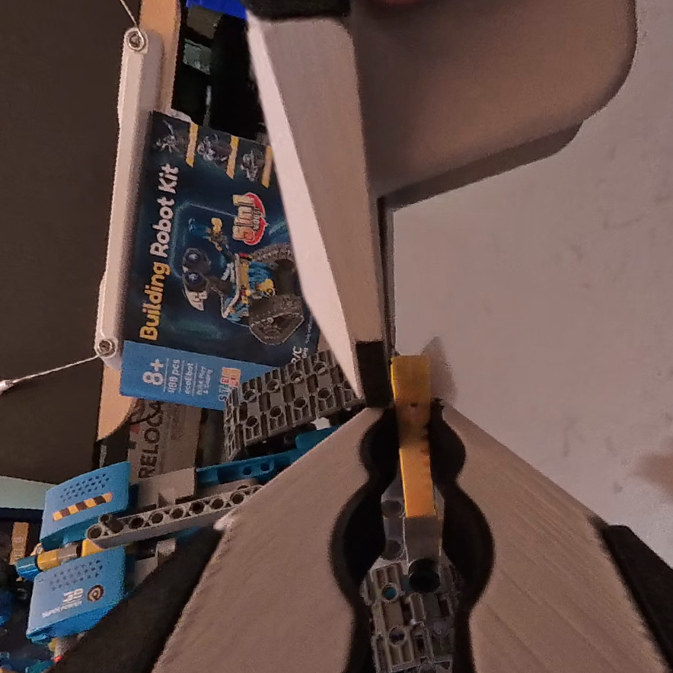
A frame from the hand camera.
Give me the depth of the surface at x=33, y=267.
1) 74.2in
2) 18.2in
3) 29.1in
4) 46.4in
2
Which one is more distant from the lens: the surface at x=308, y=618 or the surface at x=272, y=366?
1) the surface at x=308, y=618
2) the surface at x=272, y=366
2
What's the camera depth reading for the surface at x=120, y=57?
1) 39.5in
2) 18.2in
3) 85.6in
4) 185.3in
2
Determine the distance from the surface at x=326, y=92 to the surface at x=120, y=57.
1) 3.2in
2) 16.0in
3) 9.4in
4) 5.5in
2
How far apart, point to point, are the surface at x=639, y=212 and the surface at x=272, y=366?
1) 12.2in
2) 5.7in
1
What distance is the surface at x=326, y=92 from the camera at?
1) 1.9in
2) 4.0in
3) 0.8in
2
